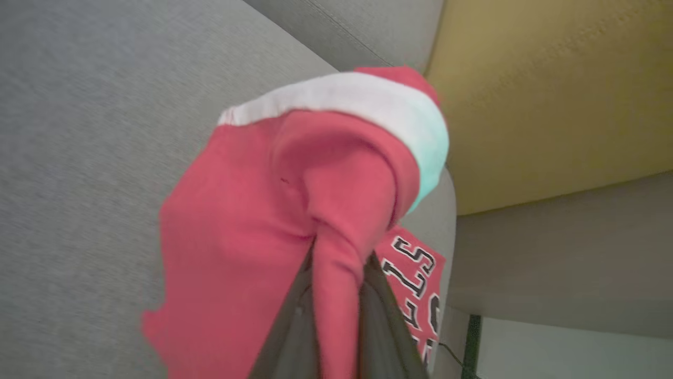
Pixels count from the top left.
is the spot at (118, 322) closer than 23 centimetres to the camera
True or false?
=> true
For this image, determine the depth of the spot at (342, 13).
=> approx. 37.9 centimetres
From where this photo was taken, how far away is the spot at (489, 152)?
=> approx. 41.9 centimetres
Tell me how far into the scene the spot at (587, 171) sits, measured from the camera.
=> approx. 38.0 centimetres
